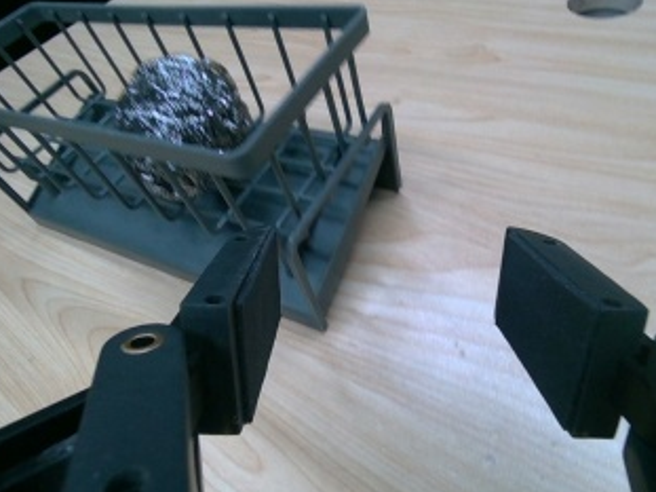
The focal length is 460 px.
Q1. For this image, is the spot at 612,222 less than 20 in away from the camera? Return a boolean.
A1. true

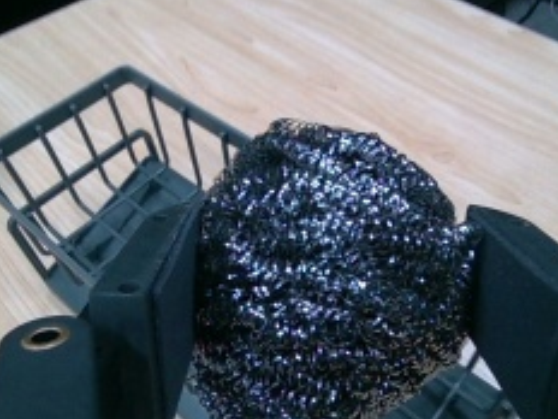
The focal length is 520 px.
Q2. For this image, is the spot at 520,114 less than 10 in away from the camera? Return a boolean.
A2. false

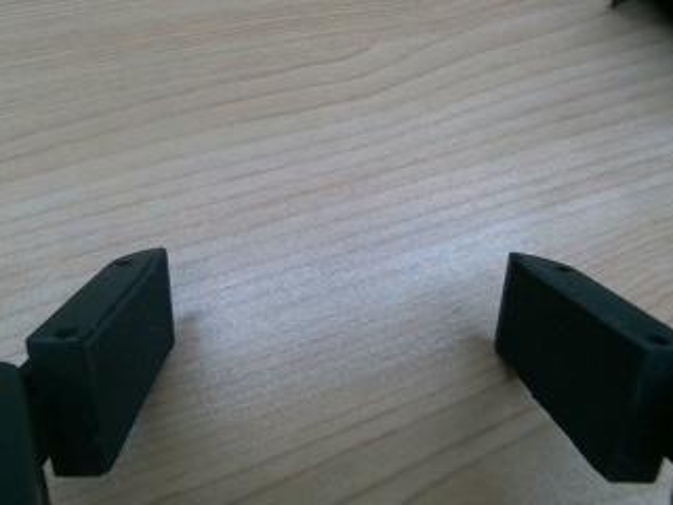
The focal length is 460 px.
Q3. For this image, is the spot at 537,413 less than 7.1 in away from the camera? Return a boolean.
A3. true

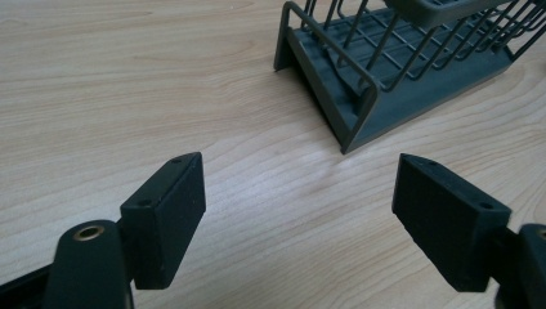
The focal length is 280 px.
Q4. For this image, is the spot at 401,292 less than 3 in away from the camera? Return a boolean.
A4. false

